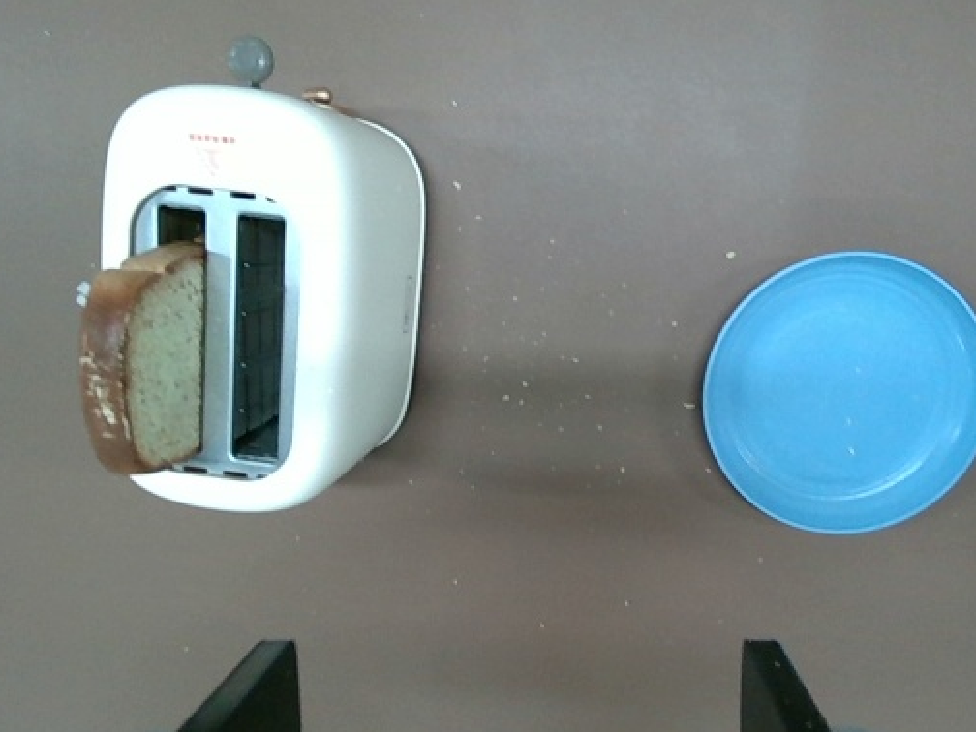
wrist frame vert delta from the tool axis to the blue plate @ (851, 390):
up 1.7 centimetres
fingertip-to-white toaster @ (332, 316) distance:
25.9 centimetres
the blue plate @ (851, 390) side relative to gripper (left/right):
right
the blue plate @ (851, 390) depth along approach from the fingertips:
37.0 centimetres
